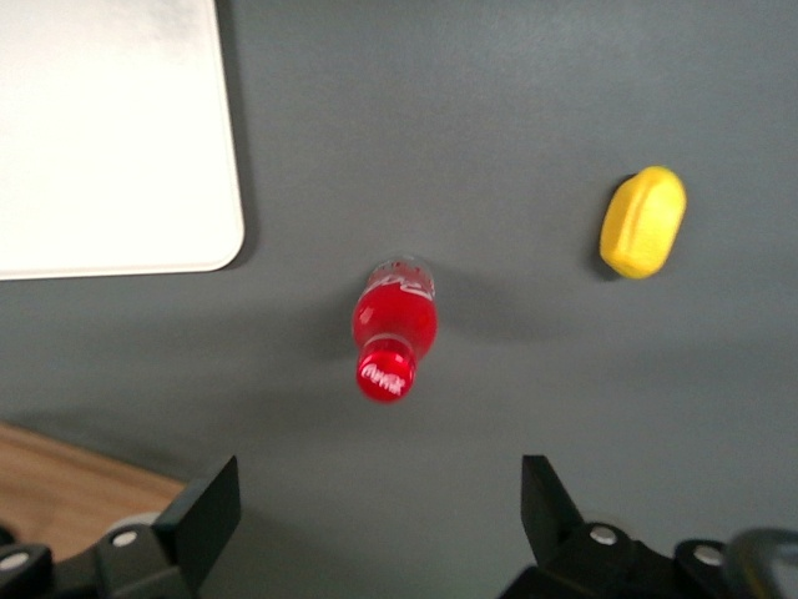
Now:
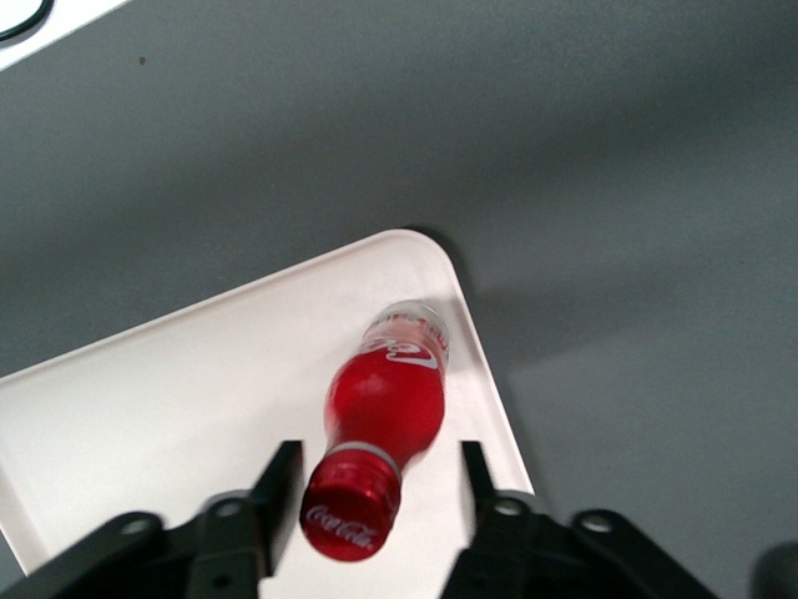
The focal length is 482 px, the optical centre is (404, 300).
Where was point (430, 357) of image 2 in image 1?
moved
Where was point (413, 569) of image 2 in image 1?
[124, 227]
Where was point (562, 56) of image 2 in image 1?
out of view
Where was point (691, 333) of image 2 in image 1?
[394, 74]
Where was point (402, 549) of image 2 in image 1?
[117, 205]
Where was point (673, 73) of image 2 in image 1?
out of view
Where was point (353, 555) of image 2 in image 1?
moved
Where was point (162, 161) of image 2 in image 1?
out of view
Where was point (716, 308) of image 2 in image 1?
[418, 58]
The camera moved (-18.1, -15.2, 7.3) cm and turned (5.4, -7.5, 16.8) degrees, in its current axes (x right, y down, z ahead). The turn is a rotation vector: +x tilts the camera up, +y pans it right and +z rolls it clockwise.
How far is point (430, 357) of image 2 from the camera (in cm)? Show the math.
In image 1: it moved, so can't triangulate
Estimated depth ≈ 21.2 cm
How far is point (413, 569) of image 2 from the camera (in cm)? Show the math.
In image 1: (124, 227)
Lens distortion: small
With the camera's turn undone = (124, 227) rotated by (-5.4, 7.5, -16.8) degrees = (201, 345)
Parallax in y = 345 − 569 = -224 px
Pixels from centre = 345 − 300 = 45 px
Depth = (focal length × move down − pixels from centre × move ahead) ÷ parallax = (482 × (-15.2) − 45 × 7.3) ÷ (-224) = (-7326.4 − 328.5) ÷ (-224) = -7654.9 ÷ (-224) = 34.2 cm
